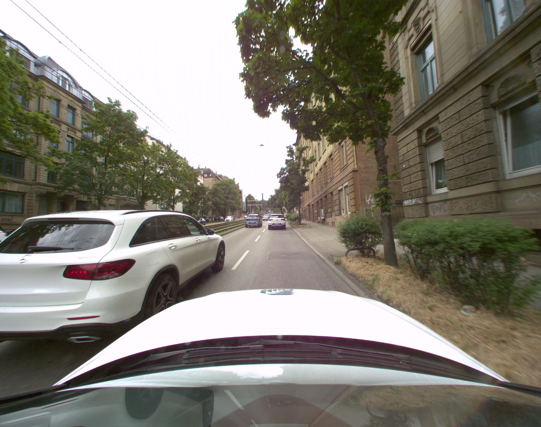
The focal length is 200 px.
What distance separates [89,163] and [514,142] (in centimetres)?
3033

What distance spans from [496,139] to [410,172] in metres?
2.87

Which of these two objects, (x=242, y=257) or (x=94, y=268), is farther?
(x=242, y=257)

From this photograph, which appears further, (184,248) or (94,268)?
(184,248)

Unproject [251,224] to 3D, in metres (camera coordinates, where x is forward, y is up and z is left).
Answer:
(22.69, -1.38, 2.60)

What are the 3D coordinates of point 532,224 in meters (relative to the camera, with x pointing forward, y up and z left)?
(4.08, -0.24, -5.20)

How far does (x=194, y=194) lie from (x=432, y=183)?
134ft

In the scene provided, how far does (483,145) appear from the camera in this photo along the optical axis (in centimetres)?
505

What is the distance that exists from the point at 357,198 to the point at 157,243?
11907 millimetres

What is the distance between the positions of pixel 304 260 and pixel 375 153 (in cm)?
377

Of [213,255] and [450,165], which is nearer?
[213,255]

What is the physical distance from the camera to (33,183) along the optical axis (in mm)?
19366

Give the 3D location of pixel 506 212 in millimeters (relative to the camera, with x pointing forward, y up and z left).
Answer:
(4606, -10, -5283)

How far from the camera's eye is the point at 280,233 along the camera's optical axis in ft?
52.9

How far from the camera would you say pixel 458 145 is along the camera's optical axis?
5730mm

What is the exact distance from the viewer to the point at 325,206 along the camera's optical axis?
21.2 metres

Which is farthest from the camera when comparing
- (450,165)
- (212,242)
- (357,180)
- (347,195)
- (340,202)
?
(340,202)

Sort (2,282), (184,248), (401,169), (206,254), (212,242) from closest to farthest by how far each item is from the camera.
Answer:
(2,282)
(184,248)
(206,254)
(212,242)
(401,169)

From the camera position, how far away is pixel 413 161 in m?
7.60

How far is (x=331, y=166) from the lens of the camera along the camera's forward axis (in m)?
19.3

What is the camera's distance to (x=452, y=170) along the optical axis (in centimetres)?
597

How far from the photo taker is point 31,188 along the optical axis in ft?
63.1

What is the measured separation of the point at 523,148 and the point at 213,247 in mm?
7674
